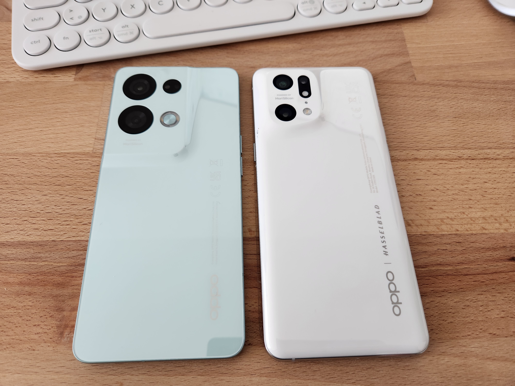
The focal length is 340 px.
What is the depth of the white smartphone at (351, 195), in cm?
18.1
